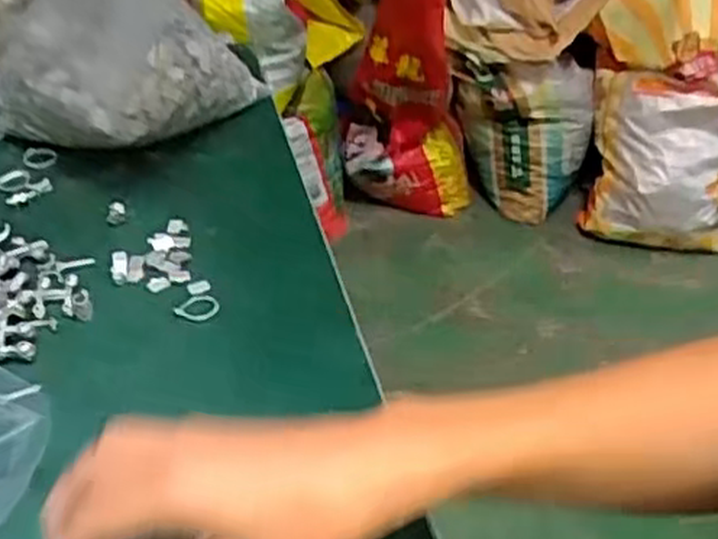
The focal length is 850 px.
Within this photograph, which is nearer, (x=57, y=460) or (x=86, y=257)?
(x=57, y=460)

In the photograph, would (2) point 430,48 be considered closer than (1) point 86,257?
No

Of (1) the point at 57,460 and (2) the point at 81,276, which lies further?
(2) the point at 81,276

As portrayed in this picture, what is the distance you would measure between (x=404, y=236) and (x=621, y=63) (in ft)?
1.876

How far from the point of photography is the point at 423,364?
1.461 m

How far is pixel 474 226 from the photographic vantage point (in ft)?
5.764

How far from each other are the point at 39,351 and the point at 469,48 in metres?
1.395

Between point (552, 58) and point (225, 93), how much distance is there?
4.126ft

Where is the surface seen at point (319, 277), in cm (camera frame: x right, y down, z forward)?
(-2.3, 0.6, 50.3)

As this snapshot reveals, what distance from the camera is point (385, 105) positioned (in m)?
1.641

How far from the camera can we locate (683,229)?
5.747 ft

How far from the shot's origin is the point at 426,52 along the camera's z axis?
5.265 ft

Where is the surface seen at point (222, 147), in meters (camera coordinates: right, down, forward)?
(-0.093, -0.082, 0.605)

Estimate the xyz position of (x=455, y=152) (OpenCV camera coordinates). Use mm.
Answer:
(205, -239, 1806)

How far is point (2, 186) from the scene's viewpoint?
1.859 feet

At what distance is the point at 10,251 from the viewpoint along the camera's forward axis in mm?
509

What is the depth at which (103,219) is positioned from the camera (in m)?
0.536

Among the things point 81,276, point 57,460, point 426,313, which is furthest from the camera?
point 426,313

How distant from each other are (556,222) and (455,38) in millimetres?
437

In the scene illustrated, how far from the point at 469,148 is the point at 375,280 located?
1.261ft

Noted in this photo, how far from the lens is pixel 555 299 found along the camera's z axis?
161.3 cm

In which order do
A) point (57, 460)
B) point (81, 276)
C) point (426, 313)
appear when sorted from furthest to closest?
point (426, 313) > point (81, 276) > point (57, 460)

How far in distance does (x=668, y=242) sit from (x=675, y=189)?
0.118m
